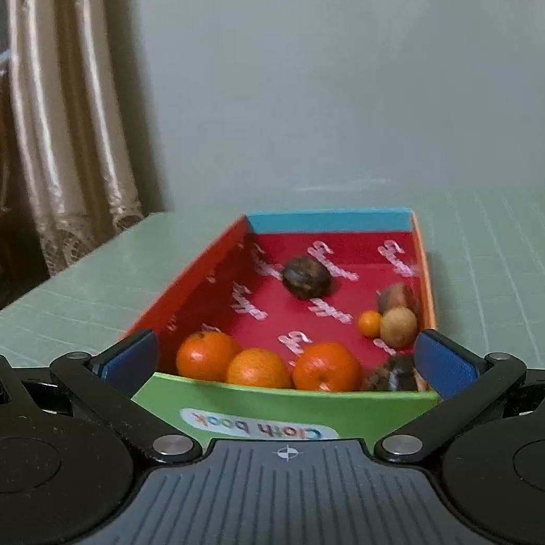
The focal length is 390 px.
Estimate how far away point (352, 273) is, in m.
0.364
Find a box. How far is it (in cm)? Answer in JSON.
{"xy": [204, 279], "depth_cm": 30.3}
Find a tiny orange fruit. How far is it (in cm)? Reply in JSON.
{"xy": [368, 323], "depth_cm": 26.4}
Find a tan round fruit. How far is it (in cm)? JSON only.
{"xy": [398, 326], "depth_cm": 24.5}
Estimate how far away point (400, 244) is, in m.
0.358
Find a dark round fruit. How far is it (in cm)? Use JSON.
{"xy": [306, 276], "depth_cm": 32.6}
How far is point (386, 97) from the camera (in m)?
0.528
